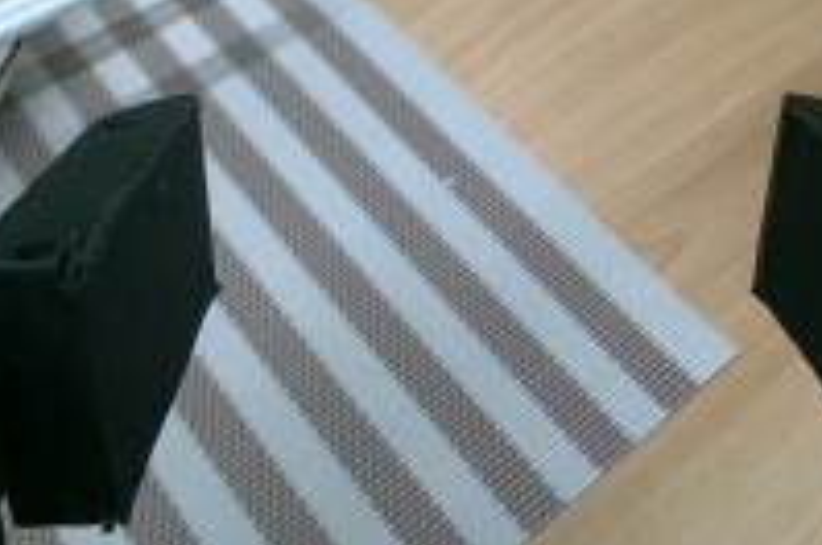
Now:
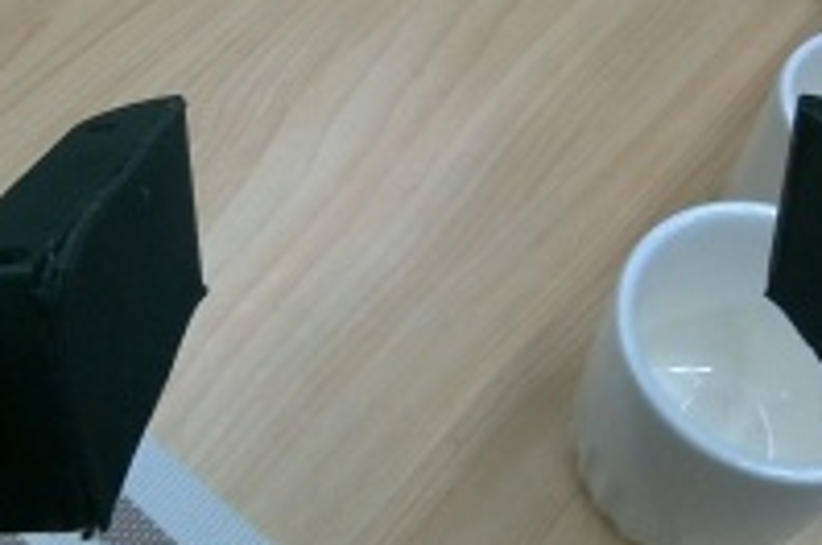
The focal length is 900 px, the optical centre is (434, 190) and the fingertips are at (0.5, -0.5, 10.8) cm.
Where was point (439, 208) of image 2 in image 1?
out of view
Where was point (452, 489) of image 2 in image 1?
[709, 168]
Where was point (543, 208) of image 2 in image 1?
out of view
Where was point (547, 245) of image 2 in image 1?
[811, 10]
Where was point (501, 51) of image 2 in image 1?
out of view
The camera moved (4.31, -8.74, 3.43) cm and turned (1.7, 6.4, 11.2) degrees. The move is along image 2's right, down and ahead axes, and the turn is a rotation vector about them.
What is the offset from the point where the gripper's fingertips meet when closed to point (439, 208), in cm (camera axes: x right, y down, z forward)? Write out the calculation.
In image 1: out of view, so can't triangulate
Estimated depth ≈ 28.1 cm
Right of the camera = (x - centre x) * depth / focal length = (439 - 434) * 28.1 / 900 = 0.2 cm
Down from the camera = (y - centre y) * depth / focal length = (208 - 190) * 28.1 / 900 = 0.6 cm
From the fingertips = (right, down, depth) - fingertips = (0.2, 0.6, 28.1) - (0.5, -0.5, 10.8) = (-0.3, 1.1, 17.3) cm
Is that point where the fingertips would close? no
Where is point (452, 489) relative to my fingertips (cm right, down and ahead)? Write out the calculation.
In image 1: (709, 168)
Lens distortion: small
With the camera's turn undone = (709, 168) rotated by (-1.7, -6.4, -11.2) degrees = (596, 153)
Parallax in y = 153 - 489 = -336 px
Pixels from centre = 153 - 190 = -37 px
Depth = (focal length * move down - pixels from centre * move ahead) / parallax = (900 * (-8.74) - (-37) * 3.43) / (-336) = (-7866 - (-126.91)) / (-336) = -7739.09 / (-336) = 23.0 cm
Right of the camera = (x - centre x) * depth / focal length = (452 - 434) * 23.0 / 900 = 0.5 cm
Down from the camera = (y - centre y) * depth / focal length = (489 - 190) * 23.0 / 900 = 7.6 cm
From the fingertips = (right, down, depth) - fingertips = (0.5, 7.6, 23.0) - (0.5, -0.5, 10.8) = (0.0, 8.1, 12.2) cm
Is that point where the fingertips would close? no
